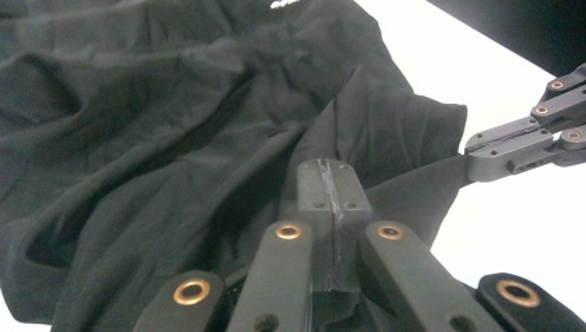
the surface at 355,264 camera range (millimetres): 79
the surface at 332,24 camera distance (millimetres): 268
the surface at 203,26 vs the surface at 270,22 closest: surface at 203,26
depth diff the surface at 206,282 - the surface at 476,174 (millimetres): -112
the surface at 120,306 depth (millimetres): 83
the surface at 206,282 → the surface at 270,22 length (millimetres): 260
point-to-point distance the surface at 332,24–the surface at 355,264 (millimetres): 244
